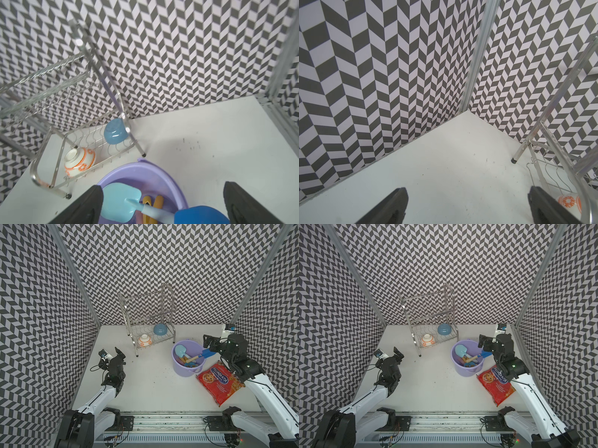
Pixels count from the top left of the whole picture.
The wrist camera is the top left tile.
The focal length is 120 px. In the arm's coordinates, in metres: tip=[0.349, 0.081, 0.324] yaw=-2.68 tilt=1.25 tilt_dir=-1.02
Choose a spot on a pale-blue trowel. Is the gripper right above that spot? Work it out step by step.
Pale-blue trowel: at (119, 203)
Going straight down, the gripper lands at: (179, 217)
Offset right in the picture ≈ -0.144 m
Offset up in the picture ≈ 0.037 m
Picture right, in the arm's axes = (cos(yaw), sin(yaw)) = (cos(-2.68), sin(-2.68)) = (-0.895, -0.445)
Picture up, in the arm's axes = (-sin(yaw), cos(yaw)) = (0.445, -0.895)
Move = offset right · picture right + offset up · picture up = -0.144 · (-0.895, -0.445) + 0.037 · (0.445, -0.895) = (0.145, 0.031) m
Target = tip + move = (0.349, 0.081) + (0.145, 0.031) = (0.494, 0.112) m
Distance to move = √(0.145² + 0.031²) = 0.148 m
Lined up (within 0.02 m)? 0.148 ≥ 0.02, so no
